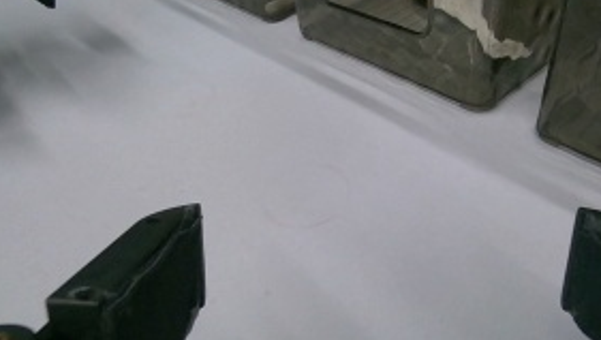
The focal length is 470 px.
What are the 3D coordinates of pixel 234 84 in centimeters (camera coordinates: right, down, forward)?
(-3.9, -5.1, 28.9)

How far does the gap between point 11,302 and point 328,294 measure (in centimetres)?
13.0

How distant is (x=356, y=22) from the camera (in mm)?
265

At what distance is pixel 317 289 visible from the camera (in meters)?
0.170

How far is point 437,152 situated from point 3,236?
0.206m

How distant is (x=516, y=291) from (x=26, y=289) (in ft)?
0.632

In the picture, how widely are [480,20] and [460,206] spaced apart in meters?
0.083

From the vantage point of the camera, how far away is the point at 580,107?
182mm

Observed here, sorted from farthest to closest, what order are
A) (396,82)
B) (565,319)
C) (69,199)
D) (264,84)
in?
(264,84)
(396,82)
(69,199)
(565,319)

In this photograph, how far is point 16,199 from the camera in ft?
0.804

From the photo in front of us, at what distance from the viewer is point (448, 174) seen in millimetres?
200

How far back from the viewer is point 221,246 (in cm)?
19.5

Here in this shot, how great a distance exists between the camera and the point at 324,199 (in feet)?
0.667

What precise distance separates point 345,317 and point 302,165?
84mm

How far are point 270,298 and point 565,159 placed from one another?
5.43 inches

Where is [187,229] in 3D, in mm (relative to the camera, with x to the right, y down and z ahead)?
(-21, 11, 87)

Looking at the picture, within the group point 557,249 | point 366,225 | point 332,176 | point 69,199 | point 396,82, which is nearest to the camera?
point 557,249

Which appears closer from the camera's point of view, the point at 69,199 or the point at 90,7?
the point at 69,199

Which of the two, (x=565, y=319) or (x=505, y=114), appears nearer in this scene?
(x=565, y=319)

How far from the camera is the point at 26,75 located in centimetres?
35.1

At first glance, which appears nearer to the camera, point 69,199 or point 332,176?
point 332,176

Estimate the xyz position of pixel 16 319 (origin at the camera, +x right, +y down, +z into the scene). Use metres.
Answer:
(-0.111, 0.059, 0.187)

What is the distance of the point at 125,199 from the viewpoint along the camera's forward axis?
0.229 m
